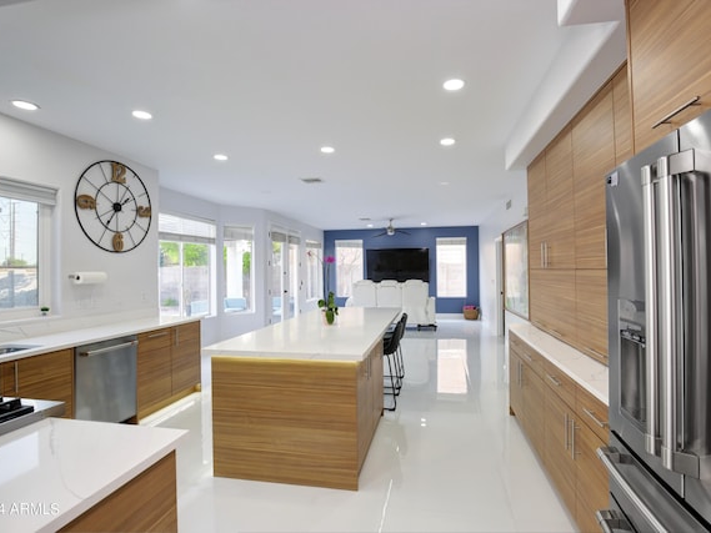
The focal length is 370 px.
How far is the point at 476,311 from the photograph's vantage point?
10.1 metres

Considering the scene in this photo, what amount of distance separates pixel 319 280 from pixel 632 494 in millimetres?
10330

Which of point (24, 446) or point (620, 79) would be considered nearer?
point (24, 446)

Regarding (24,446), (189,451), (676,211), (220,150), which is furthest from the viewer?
(220,150)

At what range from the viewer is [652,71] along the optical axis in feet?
3.82

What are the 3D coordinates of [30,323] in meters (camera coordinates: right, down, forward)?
(-2.65, 0.47, 3.12)

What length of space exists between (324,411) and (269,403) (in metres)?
0.37

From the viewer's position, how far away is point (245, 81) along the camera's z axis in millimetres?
2436

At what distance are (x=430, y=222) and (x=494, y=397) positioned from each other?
649cm

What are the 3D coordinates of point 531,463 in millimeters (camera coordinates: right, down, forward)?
(1264, 1411, 2570)

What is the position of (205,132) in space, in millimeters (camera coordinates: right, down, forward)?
(-1332, -1195, 3337)

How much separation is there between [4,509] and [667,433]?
1.48 meters

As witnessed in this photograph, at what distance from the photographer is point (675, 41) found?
1.04 meters

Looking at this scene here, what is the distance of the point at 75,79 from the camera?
7.96 feet

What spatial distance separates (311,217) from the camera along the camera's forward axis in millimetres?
8851

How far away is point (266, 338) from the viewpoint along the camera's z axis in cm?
274

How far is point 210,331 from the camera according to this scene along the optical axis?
643 centimetres

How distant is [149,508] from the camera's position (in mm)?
1036

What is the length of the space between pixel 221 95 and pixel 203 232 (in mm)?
4142

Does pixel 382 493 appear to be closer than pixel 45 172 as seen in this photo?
Yes

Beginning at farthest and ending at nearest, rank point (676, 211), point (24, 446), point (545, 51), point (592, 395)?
point (545, 51) → point (592, 395) → point (24, 446) → point (676, 211)

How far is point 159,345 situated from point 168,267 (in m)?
2.27

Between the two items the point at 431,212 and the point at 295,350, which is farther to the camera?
the point at 431,212
